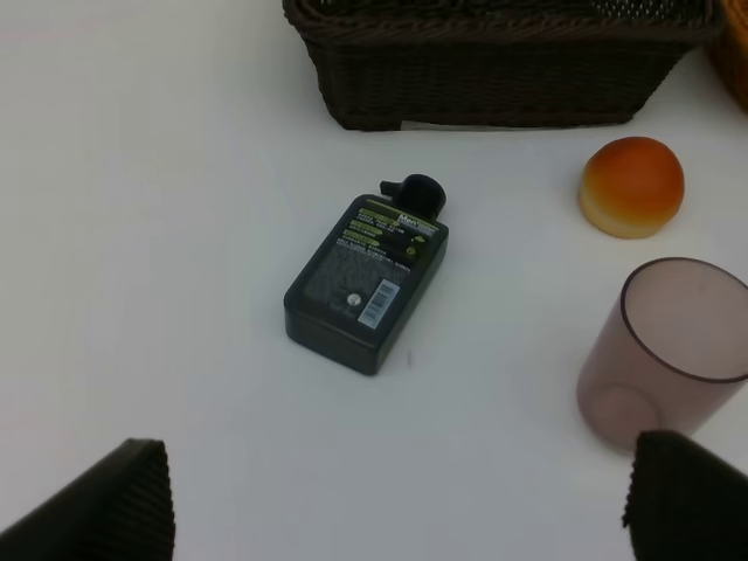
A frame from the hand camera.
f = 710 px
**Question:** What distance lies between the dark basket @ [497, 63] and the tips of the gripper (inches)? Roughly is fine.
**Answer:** 16 inches

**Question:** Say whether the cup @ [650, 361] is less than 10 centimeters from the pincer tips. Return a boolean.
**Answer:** False

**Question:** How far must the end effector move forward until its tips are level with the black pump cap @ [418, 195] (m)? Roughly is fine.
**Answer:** 0.34 meters

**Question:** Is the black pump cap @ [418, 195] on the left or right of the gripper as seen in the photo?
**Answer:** Right

